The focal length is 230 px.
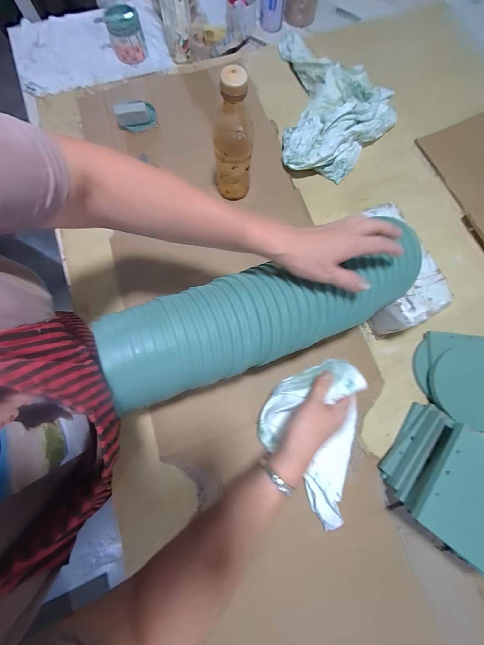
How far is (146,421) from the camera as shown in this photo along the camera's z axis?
42.4 cm

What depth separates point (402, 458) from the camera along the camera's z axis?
390 millimetres

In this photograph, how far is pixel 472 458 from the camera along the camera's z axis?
31.5 centimetres

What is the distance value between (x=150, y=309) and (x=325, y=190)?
0.49 m

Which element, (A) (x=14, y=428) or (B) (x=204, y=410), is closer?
(A) (x=14, y=428)

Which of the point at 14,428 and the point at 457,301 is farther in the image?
the point at 457,301

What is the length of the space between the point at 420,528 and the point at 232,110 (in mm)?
733

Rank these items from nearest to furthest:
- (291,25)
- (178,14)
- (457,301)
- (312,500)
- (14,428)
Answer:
(14,428) < (312,500) < (457,301) < (178,14) < (291,25)

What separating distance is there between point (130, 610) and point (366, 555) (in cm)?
37.0

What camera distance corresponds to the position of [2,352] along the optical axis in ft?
0.57

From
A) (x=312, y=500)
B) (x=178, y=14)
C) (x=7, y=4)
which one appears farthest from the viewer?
(x=7, y=4)

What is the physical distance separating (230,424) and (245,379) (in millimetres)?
85

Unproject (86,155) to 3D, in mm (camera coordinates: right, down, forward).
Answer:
(-140, -152, 212)

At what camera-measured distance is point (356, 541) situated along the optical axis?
39.2 cm

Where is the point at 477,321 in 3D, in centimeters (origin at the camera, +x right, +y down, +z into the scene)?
(47.3, -0.3, 46.9)

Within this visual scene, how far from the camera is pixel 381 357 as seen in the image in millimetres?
457

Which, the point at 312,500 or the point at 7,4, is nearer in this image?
the point at 312,500

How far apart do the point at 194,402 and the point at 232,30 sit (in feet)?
3.38

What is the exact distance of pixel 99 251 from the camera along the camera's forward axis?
1.636 feet

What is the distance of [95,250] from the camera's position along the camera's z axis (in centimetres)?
50.0

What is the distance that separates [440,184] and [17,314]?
0.80m

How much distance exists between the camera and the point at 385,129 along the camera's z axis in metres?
0.55

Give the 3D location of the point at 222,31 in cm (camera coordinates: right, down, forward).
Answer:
(-5.4, -81.1, 65.0)
